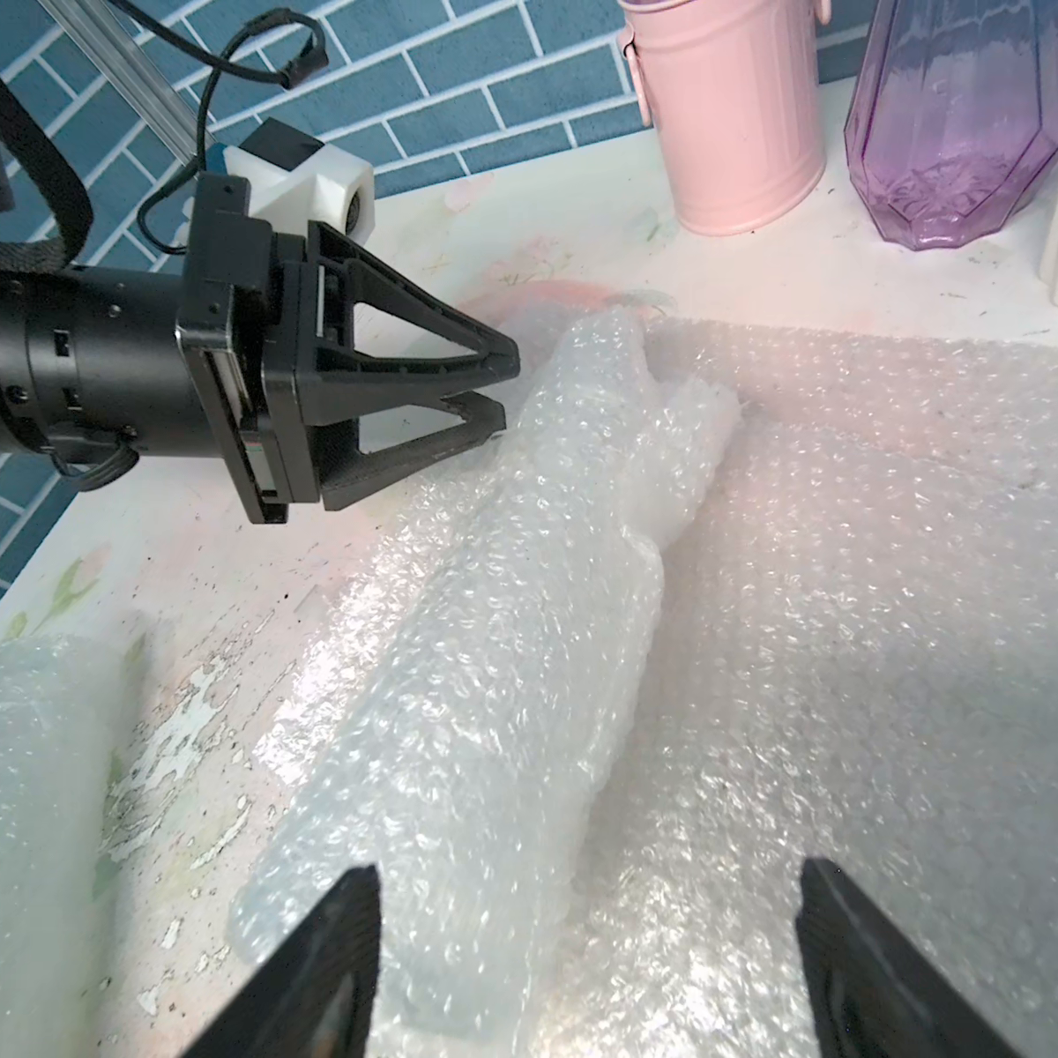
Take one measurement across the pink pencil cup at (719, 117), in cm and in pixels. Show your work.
Actual size ≈ 9.5 cm
Opposite edges: (643, 117), (817, 117)
Apparent size = 817 - 643 = 174 px
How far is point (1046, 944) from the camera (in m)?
0.162
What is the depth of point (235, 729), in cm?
33.2
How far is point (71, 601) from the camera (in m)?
0.475
